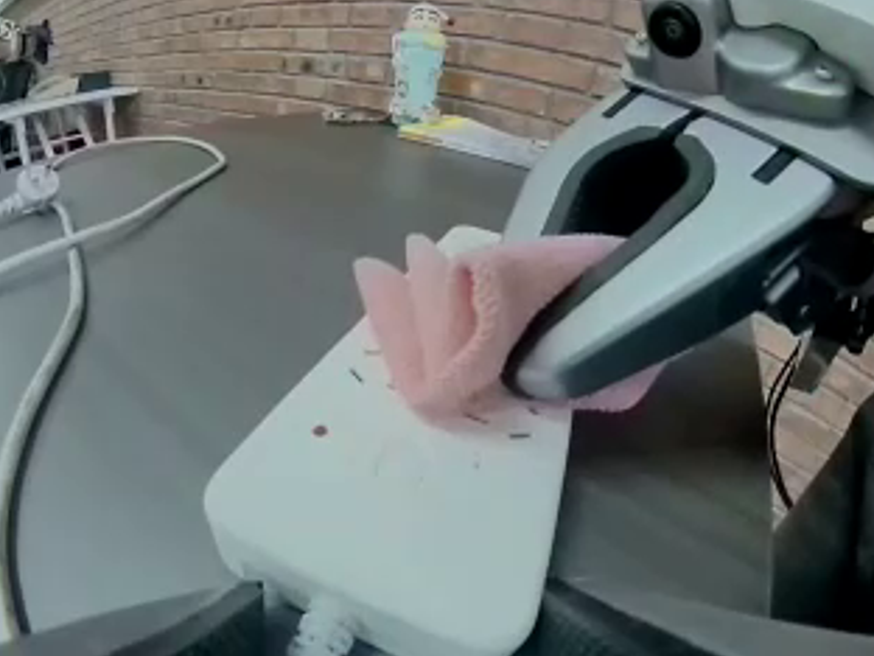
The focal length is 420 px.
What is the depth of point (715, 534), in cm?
13.6
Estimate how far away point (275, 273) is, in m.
0.243
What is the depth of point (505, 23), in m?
0.628
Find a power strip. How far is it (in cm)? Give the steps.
Location: (396, 522)
Edges: (251, 435), (548, 561)
Size in the image = sqrt((548 - 251)^2 + (561 - 435)^2) = 323 px
Real size ≈ 8.2 cm
Distance = focal length * real size / size in the image = 420 * 8.2 / 323 = 10.7 cm
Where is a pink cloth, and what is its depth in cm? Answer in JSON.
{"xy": [460, 315], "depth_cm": 10.8}
